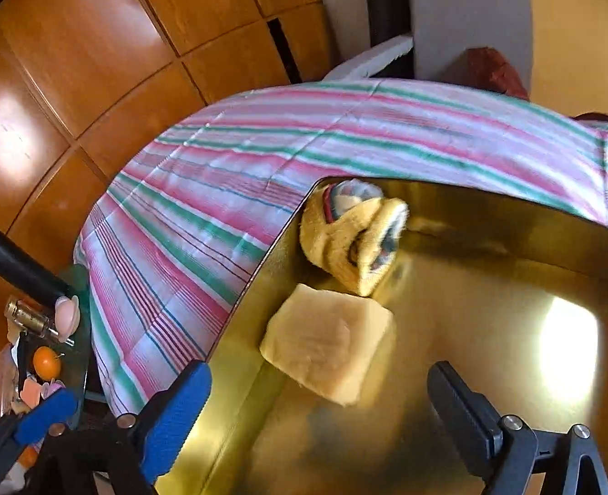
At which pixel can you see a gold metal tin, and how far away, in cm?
[480,309], 15.4 cm

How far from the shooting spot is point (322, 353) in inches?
5.49

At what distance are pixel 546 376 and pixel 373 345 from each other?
118 millimetres

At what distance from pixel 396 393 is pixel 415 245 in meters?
0.108

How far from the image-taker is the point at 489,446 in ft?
0.168

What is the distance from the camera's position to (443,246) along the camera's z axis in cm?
19.0

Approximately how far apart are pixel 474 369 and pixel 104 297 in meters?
0.402

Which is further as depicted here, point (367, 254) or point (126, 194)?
point (126, 194)

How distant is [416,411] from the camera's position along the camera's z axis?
0.433 ft

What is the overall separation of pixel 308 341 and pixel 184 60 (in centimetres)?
89.8

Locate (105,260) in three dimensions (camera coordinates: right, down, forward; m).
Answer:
(-0.311, 0.009, 0.361)

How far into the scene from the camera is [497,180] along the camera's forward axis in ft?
0.688

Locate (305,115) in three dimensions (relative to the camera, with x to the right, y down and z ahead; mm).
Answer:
(0, -203, 398)

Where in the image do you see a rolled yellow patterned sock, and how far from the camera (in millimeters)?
[355,241], 167 millimeters

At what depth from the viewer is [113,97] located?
55.4 centimetres

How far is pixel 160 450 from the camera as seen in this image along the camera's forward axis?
0.198 feet

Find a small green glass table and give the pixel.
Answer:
(80, 282)

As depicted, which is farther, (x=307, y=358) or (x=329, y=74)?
(x=329, y=74)

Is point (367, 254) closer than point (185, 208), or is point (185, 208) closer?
point (367, 254)

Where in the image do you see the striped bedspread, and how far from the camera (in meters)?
(212, 218), 0.312 meters

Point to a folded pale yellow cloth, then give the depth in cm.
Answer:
(330, 341), 14.0 cm

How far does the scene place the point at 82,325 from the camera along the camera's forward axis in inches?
12.11
